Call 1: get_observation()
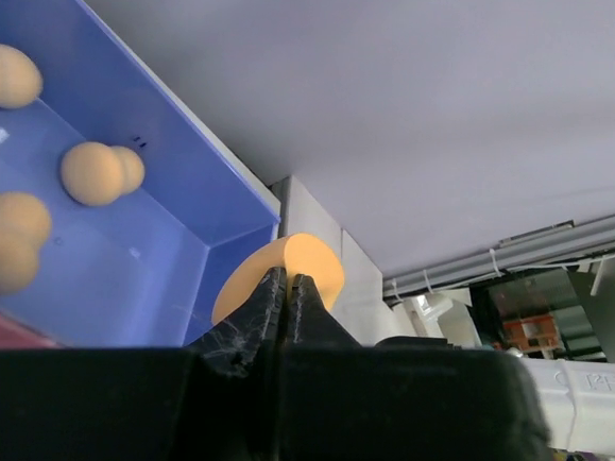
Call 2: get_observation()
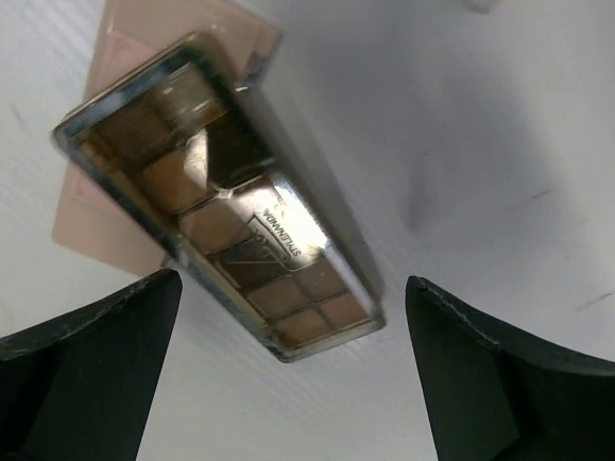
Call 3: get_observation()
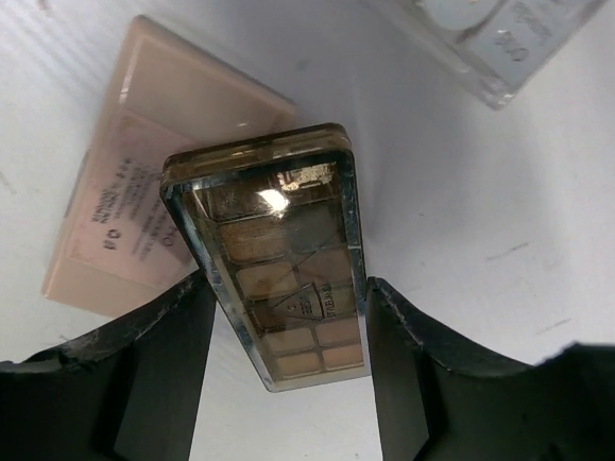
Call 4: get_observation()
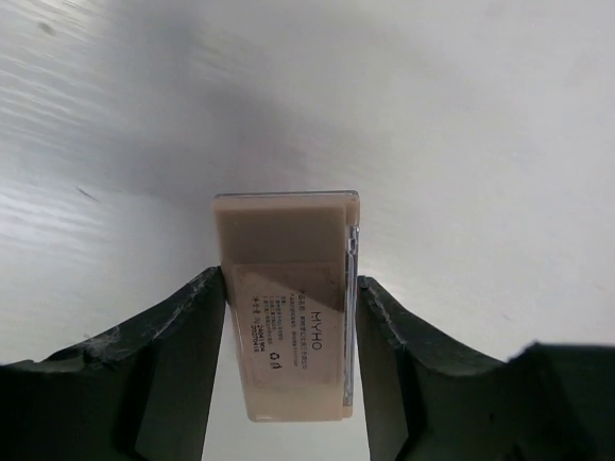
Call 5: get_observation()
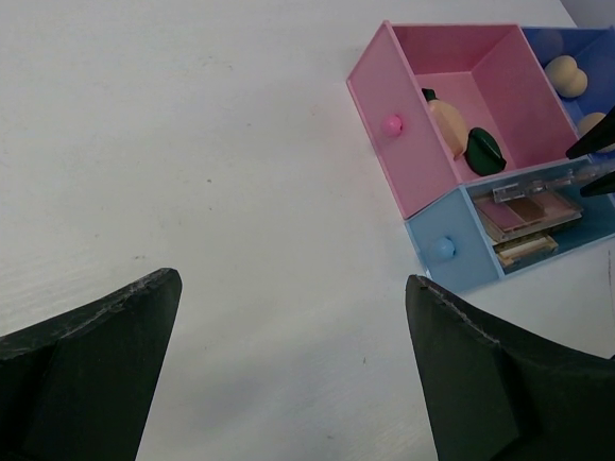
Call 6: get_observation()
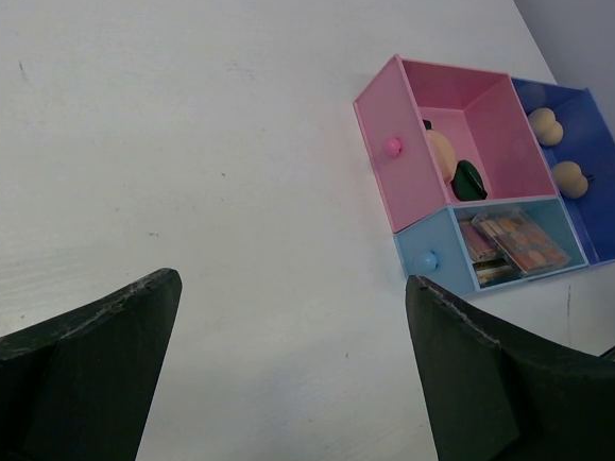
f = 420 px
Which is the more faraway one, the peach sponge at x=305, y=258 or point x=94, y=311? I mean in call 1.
Point x=94, y=311.
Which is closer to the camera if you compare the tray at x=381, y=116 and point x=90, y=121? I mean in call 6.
Point x=90, y=121.
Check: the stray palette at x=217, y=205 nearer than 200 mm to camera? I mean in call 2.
Yep.
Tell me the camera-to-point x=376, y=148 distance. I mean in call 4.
Approx. 183 mm.
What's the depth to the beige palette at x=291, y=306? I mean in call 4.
Approx. 145 mm.
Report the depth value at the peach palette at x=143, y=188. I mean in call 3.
Approx. 125 mm.
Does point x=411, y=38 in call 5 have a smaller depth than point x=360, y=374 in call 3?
Nope.
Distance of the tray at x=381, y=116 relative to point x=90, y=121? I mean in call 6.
Approx. 253 mm.
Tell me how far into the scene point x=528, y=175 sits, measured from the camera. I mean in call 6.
Approx. 450 mm.
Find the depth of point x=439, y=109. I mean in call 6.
Approx. 496 mm.
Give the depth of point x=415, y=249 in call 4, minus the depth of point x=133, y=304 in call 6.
104 mm.
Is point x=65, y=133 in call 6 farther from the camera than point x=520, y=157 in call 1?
Nope.
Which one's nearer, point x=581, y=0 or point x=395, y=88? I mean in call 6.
Point x=395, y=88.
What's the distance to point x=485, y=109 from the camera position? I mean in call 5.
Approx. 454 mm.
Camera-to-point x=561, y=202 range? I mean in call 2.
Approx. 153 mm.
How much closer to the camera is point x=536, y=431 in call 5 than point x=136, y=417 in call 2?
50 mm.
